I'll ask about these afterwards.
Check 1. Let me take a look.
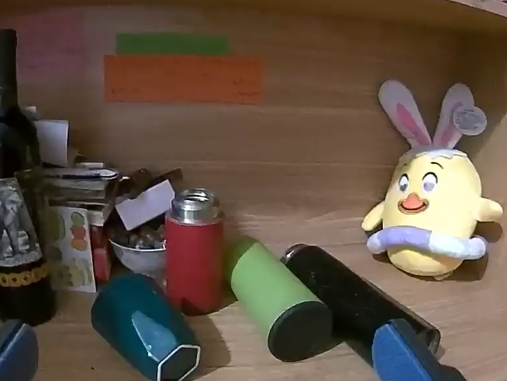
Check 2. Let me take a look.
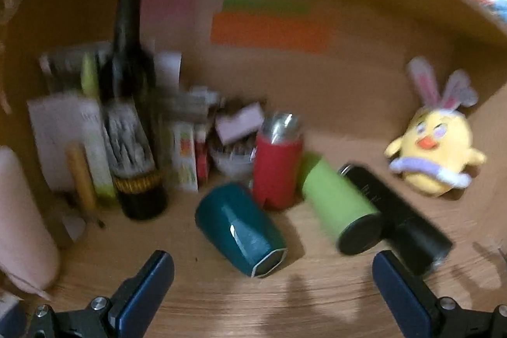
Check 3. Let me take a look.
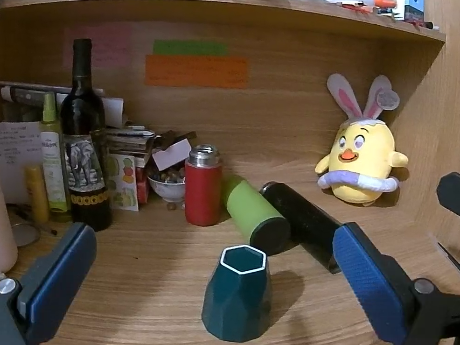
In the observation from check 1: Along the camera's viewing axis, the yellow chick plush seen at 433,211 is 45.4 cm out.
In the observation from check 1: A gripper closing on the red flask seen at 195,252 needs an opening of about 5.9 cm.
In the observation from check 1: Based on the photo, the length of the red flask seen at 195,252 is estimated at 13.4 cm.
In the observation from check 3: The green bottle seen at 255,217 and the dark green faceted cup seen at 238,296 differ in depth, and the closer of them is the dark green faceted cup.
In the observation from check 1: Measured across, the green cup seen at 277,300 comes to 6.1 cm.
